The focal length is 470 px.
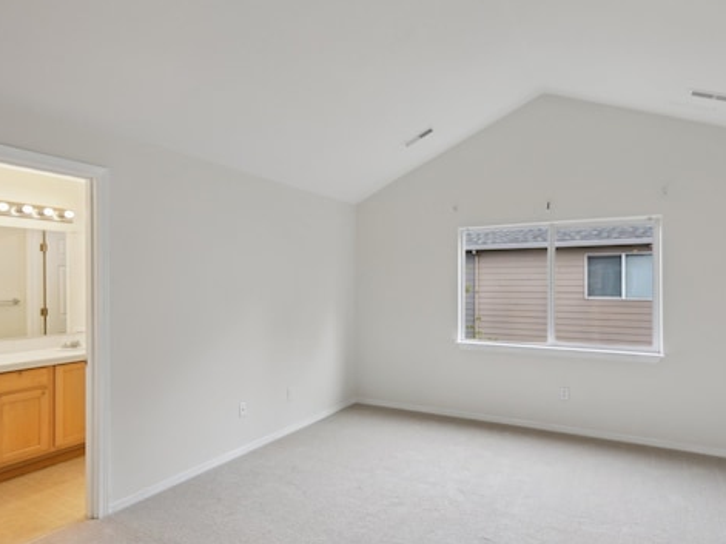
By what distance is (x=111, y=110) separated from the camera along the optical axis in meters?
2.80

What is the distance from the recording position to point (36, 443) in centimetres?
364

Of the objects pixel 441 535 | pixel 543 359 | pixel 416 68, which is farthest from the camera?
pixel 543 359

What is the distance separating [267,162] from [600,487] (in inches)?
139

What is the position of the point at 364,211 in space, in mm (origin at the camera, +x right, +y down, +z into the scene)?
(28, -699, 5486)

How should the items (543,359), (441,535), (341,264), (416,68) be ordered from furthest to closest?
(341,264), (543,359), (416,68), (441,535)

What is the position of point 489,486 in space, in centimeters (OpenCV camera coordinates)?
(90, 152, 322)

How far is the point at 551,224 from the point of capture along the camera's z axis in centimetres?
447

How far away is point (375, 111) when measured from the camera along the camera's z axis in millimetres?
3706

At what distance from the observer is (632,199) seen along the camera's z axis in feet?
13.2

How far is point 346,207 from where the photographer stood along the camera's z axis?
5.35 metres

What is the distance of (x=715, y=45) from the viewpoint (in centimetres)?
248

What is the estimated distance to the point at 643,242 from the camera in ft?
13.4

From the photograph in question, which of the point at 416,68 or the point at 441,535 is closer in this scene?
the point at 441,535

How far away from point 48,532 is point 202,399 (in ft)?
3.76

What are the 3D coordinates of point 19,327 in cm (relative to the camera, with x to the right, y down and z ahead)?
(-291, 48, 411)

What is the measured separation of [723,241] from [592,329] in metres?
1.28

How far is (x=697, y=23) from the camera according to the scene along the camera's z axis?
7.69 feet

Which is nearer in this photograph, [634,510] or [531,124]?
[634,510]

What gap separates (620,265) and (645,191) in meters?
0.69

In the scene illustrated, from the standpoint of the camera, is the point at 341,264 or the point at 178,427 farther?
the point at 341,264

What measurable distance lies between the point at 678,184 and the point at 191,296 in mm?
4052

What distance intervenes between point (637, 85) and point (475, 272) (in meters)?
2.25
